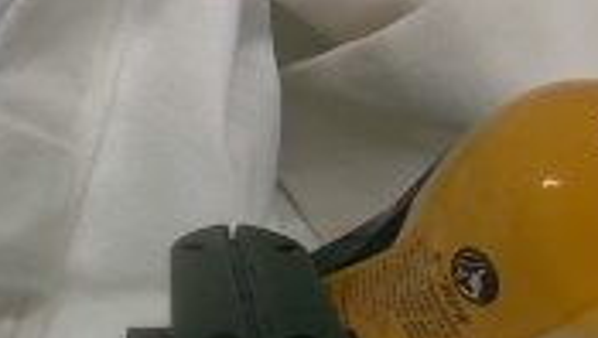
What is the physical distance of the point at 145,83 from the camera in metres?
0.121

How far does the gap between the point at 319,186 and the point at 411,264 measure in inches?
3.53

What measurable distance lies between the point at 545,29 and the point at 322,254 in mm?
85

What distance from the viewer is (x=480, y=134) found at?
151mm

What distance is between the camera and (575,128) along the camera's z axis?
0.141 m

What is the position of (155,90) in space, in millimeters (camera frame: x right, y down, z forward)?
(-24, -13, 121)

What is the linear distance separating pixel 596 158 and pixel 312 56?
0.104 metres

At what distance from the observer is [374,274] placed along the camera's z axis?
17.0 cm

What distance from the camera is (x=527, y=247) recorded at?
134mm

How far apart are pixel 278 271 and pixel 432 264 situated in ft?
0.195

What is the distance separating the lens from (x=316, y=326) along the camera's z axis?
0.274 feet

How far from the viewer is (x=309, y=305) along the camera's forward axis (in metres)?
0.089

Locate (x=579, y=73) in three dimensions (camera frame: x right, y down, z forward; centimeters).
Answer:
(7.5, -2.5, 22.4)

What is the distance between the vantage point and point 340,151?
9.27 inches

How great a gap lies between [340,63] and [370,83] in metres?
0.010

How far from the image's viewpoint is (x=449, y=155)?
0.156m

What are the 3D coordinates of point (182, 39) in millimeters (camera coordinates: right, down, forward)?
(-20, -21, 124)

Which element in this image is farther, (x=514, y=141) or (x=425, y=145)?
(x=425, y=145)

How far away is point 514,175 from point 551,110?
0.015 metres
